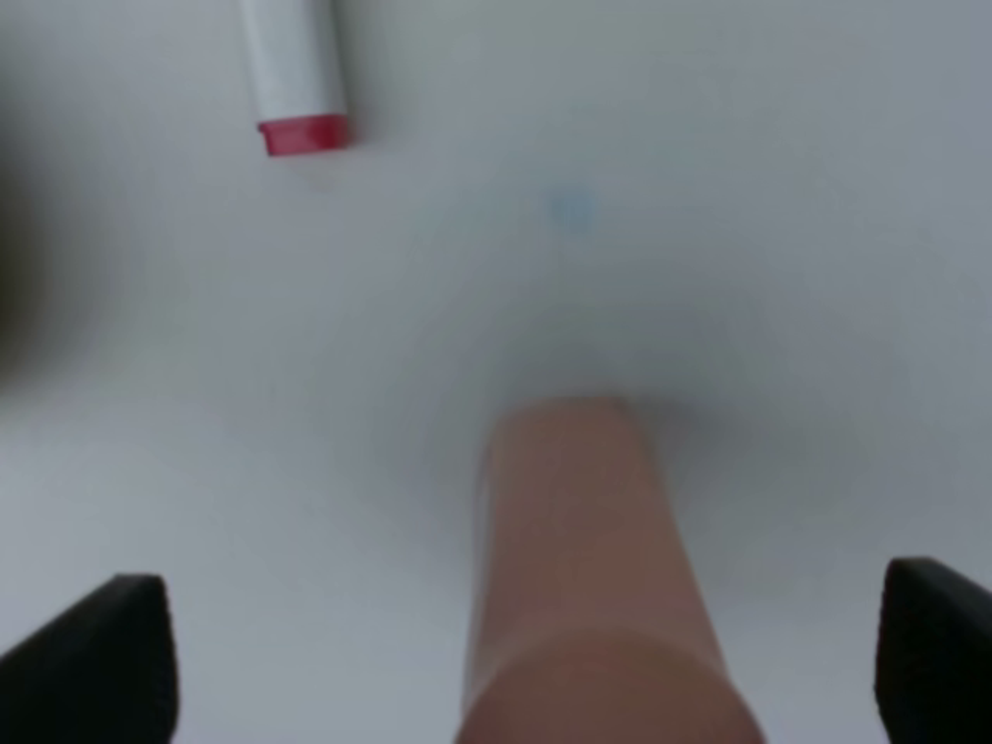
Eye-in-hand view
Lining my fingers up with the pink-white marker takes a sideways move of 3.7 cm to the left.
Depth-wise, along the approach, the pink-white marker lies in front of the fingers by 6.0 cm.
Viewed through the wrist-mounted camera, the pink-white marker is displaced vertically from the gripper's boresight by 6.8 cm up.
